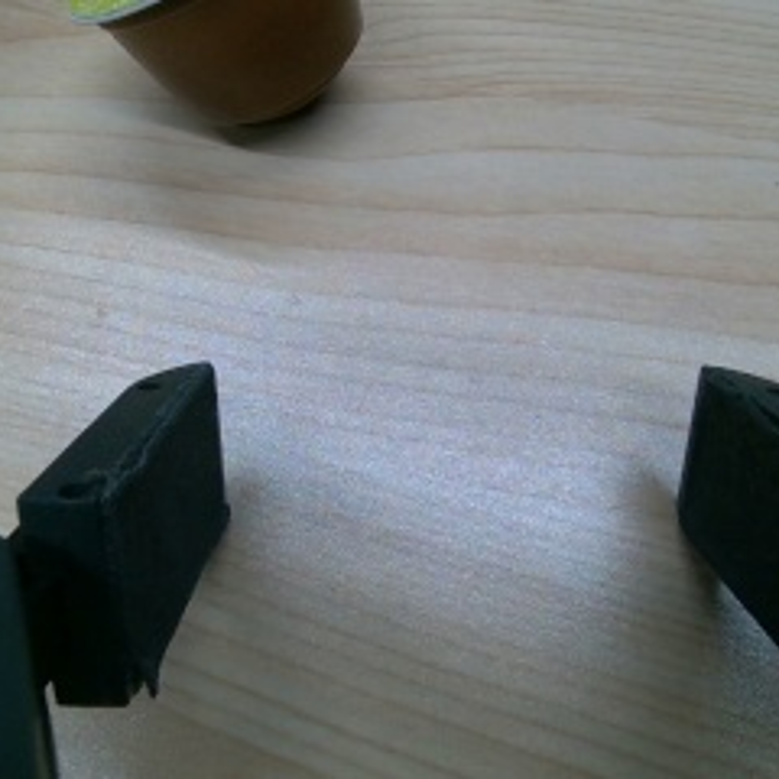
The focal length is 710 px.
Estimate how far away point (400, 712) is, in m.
0.09
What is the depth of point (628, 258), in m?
0.13
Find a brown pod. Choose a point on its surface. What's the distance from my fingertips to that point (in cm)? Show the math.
Where the fingertips would meet: pixel (450, 430), depth ≈ 11.2 cm
Brown pod: pixel (245, 56), depth ≈ 12.1 cm
Ahead = object depth − fingertip depth = 12.1 − 11.2 = 0.9 cm
Right of the fingertips ≈ -3.5 cm
Down from the fingertips ≈ -6.4 cm
Distance = √(ahead² + right² + down²) = √(0.9² + (-3.5)² + (-6.4)²) = 7.3 cm
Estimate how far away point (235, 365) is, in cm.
11.6
